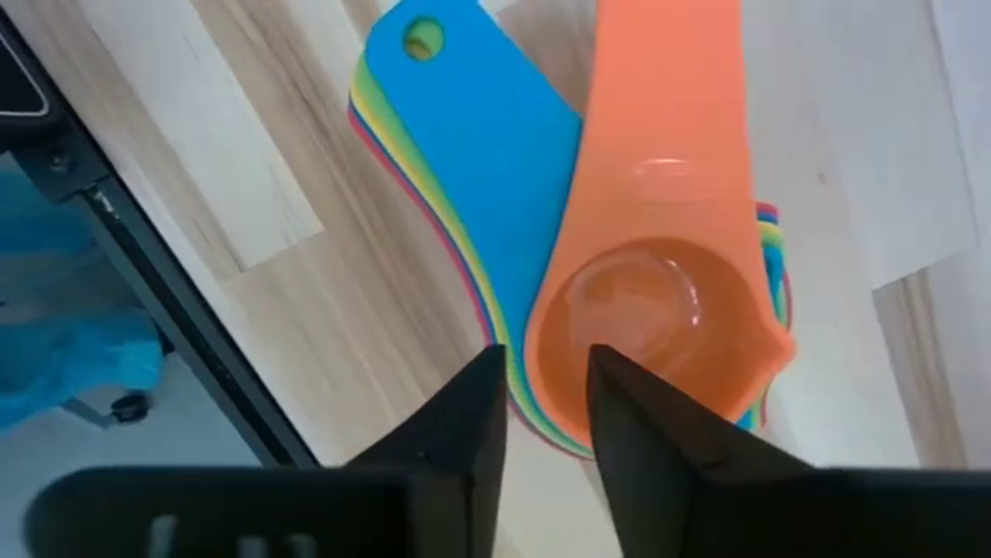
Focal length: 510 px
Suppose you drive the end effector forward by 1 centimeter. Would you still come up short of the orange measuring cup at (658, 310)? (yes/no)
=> yes
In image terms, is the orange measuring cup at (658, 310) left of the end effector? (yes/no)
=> no
